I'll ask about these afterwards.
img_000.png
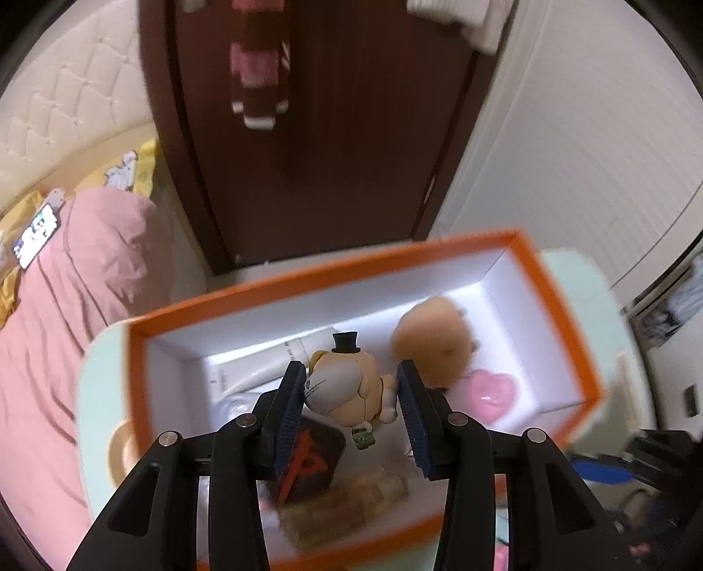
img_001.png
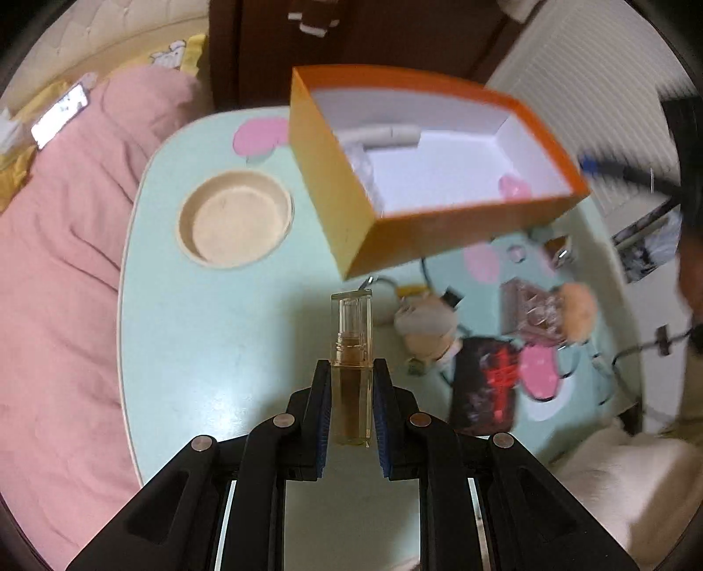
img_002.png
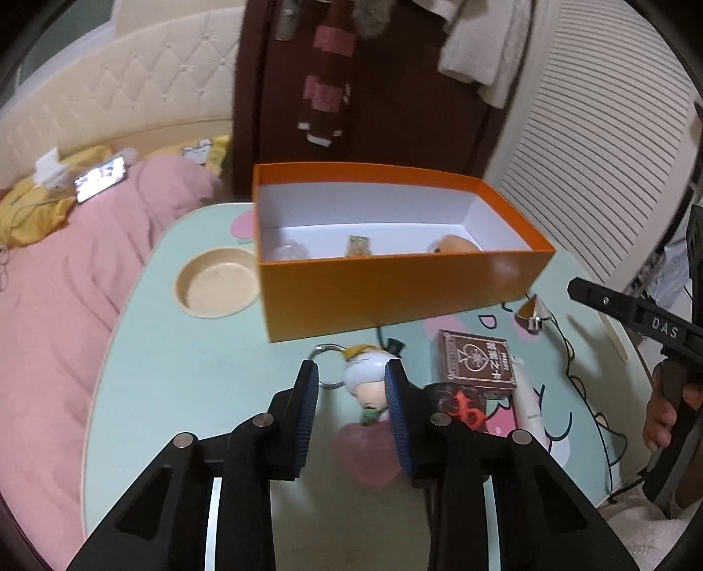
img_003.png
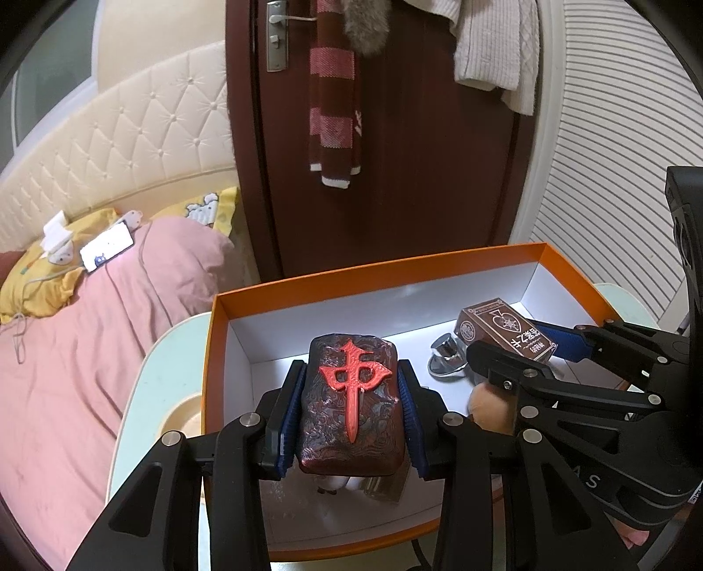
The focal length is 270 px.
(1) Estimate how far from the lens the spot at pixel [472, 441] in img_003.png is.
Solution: The distance between the lens and the spot at pixel [472, 441] in img_003.png is 62 mm.
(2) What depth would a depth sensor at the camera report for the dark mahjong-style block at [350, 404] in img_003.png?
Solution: The distance between the camera and the dark mahjong-style block at [350, 404] in img_003.png comes out to 87 mm.
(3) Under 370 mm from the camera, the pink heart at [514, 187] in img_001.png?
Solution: yep
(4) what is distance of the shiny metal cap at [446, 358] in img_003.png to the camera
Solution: The distance between the camera and the shiny metal cap at [446, 358] in img_003.png comes out to 152 mm.
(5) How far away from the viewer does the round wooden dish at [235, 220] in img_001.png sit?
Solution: The distance between the lens and the round wooden dish at [235, 220] in img_001.png is 163 mm.
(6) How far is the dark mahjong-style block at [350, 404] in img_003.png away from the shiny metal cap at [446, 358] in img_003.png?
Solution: As the crow flies, the dark mahjong-style block at [350, 404] in img_003.png to the shiny metal cap at [446, 358] in img_003.png is 86 mm.
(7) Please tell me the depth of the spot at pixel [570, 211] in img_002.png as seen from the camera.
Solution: Relative to the camera, the spot at pixel [570, 211] in img_002.png sits at a depth of 501 mm.
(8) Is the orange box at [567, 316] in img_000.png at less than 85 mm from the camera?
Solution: nope
